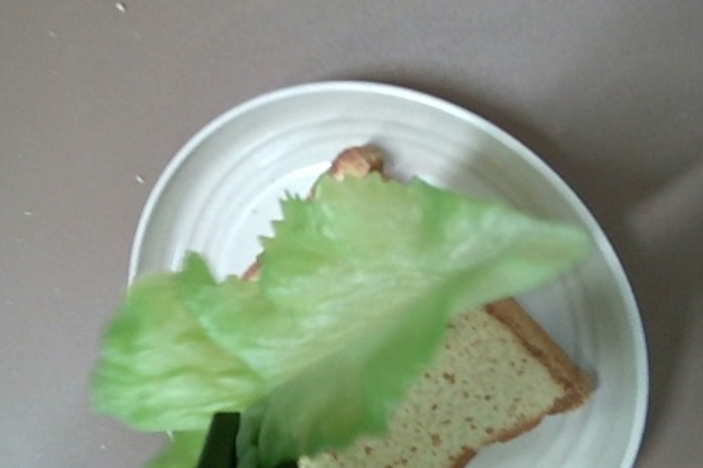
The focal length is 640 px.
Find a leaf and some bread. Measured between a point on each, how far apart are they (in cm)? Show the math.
Leaf: at (331, 312), depth ≈ 16.5 cm
Bread: at (478, 393), depth ≈ 20.1 cm
Offset across the image ≈ 5.7 cm
Depth offset = 20.1 − 16.5 = 3.6 cm
Total distance = √(offset across the image² + depth offset²) = √(5.7² + 3.6²) = 6.7 cm
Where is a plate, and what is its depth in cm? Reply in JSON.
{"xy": [593, 465], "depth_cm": 20.9}
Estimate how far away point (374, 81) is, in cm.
23.5
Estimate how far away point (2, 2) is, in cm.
30.7
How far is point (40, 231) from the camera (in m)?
0.331
